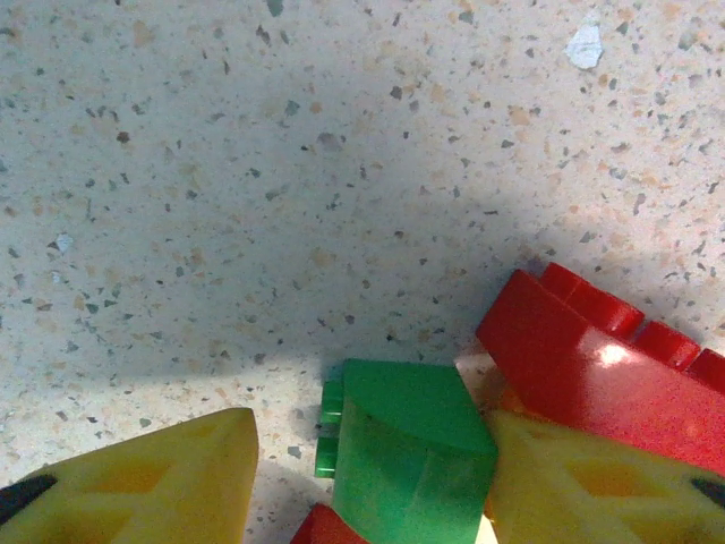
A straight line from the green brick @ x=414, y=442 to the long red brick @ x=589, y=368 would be 3.6 cm long.
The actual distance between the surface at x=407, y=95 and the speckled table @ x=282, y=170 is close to 3.0 cm.
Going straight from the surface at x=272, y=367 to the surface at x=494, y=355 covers 5.3 cm.
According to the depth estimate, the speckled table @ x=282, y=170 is 9.4 cm from the camera.
